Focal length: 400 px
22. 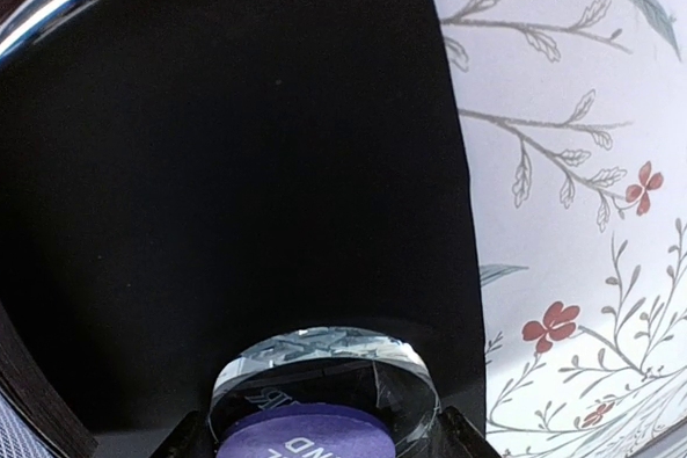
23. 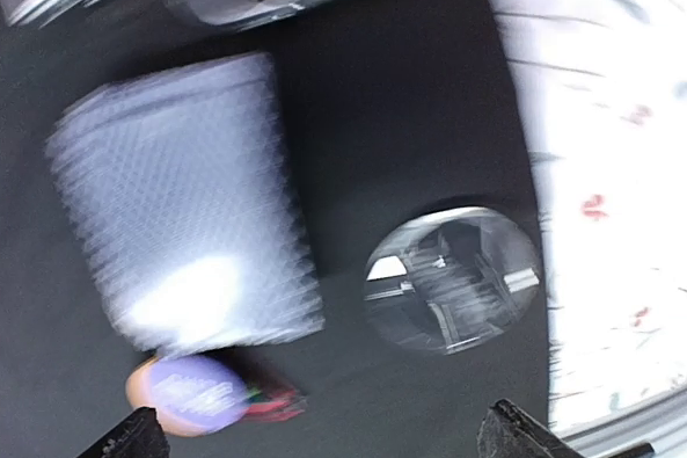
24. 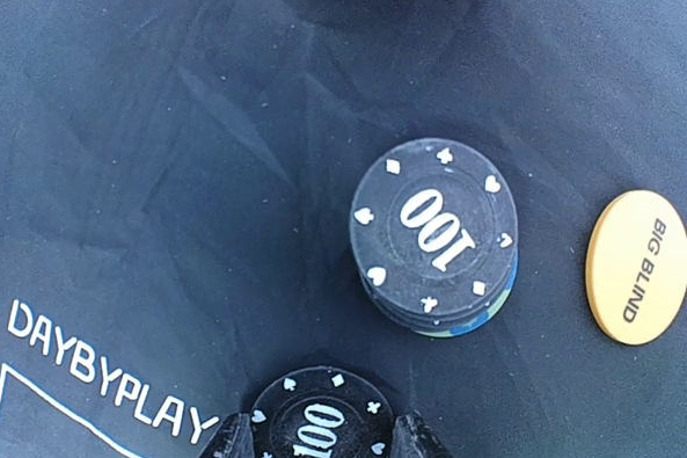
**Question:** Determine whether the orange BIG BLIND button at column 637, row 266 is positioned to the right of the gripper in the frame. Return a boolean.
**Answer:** True

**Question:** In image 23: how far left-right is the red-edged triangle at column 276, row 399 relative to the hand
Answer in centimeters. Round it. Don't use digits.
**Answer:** Left: two centimetres

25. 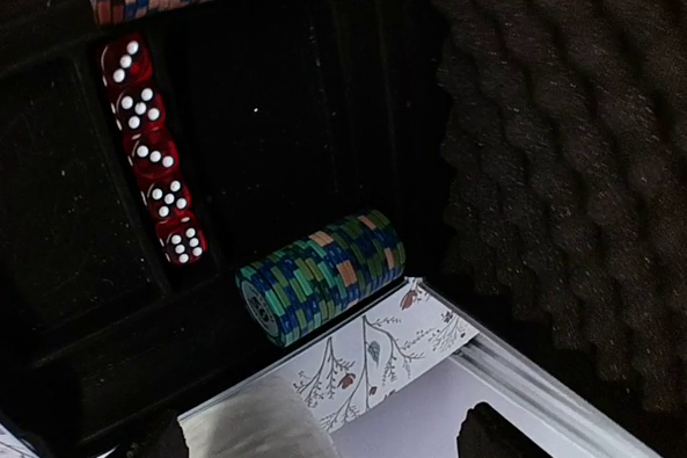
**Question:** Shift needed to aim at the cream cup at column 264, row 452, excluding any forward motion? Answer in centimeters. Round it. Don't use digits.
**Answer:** Left: two centimetres, then down: six centimetres

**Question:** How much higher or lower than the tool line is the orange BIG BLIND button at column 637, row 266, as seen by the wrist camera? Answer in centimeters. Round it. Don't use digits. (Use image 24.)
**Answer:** Up: four centimetres

